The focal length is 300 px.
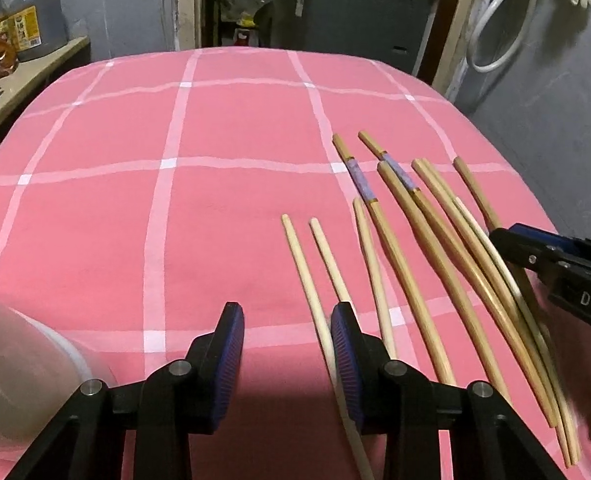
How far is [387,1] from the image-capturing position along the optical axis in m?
0.79

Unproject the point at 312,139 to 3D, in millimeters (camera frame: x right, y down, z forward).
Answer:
(12, -69, 200)

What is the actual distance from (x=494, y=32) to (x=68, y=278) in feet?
3.26

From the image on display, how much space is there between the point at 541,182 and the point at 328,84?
0.68 meters

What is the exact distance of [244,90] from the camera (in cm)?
22.3

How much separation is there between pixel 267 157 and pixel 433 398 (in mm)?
158

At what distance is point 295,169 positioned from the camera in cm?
17.9

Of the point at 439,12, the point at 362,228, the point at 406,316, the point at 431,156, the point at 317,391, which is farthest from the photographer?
the point at 439,12

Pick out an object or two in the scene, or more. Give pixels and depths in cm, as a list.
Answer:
- pink checked tablecloth (184, 223): 14.2 cm
- grey cabinet (346, 22): 83.7 cm

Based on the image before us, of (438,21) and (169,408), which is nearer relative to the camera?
(169,408)

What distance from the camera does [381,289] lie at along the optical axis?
0.451 ft

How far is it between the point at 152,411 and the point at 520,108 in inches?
36.19

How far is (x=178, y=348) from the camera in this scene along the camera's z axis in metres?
0.11

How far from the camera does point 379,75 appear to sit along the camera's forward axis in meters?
0.29

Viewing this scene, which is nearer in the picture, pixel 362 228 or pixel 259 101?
pixel 362 228

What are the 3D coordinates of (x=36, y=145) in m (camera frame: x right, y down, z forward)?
(-0.195, -0.071, 0.155)

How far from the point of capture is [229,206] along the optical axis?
6.03 inches

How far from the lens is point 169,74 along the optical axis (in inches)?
9.01
